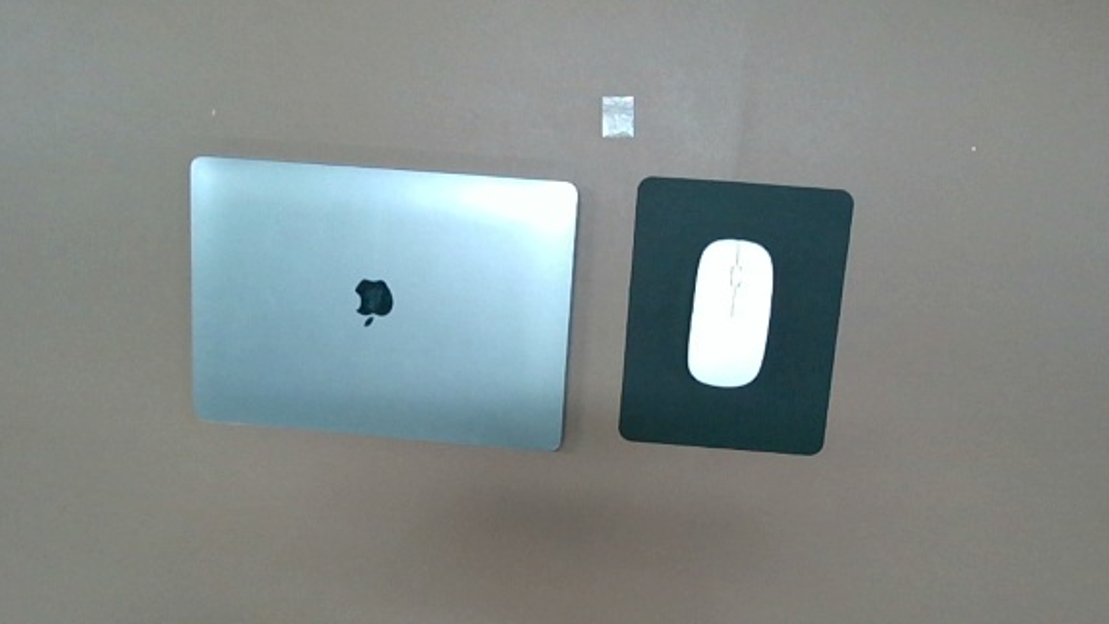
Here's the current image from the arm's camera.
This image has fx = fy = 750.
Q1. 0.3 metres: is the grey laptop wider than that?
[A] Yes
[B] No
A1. [B]

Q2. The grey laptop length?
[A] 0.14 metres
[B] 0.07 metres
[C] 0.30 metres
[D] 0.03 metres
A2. [C]

